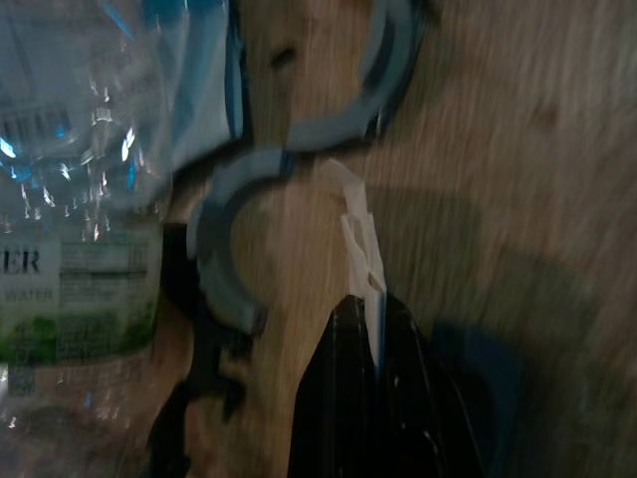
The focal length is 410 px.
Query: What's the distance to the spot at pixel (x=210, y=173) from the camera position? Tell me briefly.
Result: Somewhere near 7.7 inches.
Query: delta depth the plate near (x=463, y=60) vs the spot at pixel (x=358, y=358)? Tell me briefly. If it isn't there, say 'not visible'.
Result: not visible
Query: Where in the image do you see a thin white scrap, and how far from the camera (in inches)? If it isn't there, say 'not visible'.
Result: (x=360, y=239), 4.5 inches
